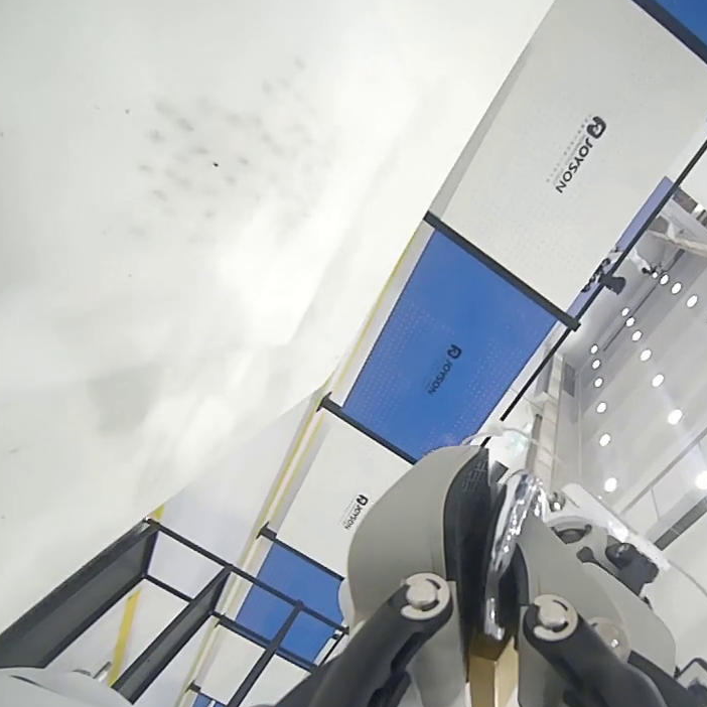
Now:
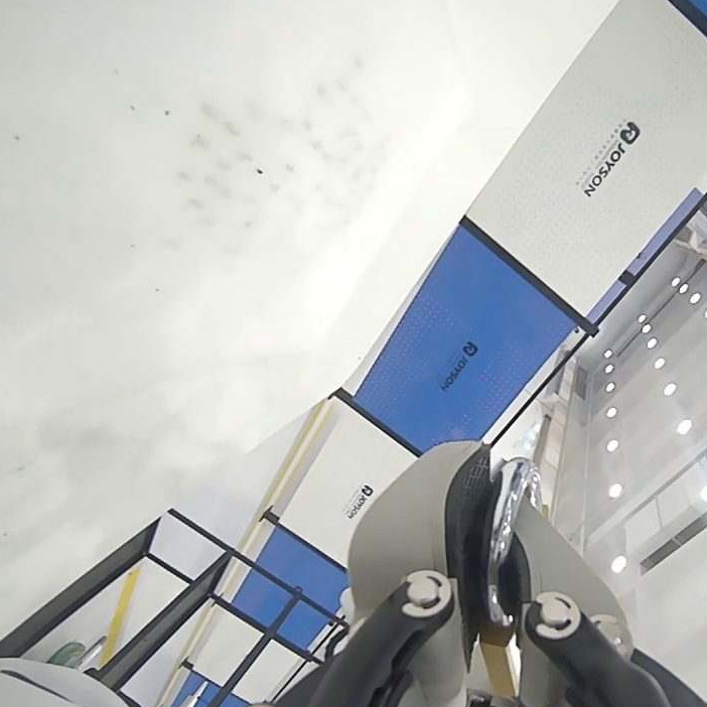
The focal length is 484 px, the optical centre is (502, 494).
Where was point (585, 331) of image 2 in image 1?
[567, 326]
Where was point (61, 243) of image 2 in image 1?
[41, 230]
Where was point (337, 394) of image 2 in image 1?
[325, 405]
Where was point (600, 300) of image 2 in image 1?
[580, 294]
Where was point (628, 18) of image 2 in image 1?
[579, 11]
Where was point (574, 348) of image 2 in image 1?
[557, 344]
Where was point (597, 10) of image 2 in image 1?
[536, 4]
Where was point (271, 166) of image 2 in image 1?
[226, 160]
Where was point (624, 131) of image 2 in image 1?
[591, 126]
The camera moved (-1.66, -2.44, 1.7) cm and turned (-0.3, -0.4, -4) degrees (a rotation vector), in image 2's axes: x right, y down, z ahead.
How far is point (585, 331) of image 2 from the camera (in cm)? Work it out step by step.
Same point in image 1: (567, 326)
Lens distortion: small
Without the rotation = (567, 326) rotated by (0.3, 0.4, 4) degrees = (582, 328)
Shift in x = 582 − 585 = -3 px, too small to triangulate
Estimated depth ≈ 296.4 cm
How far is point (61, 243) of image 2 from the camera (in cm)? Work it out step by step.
Same point in image 1: (41, 230)
Lens distortion: too large to triangulate
Estimated depth ≈ 12.3 cm
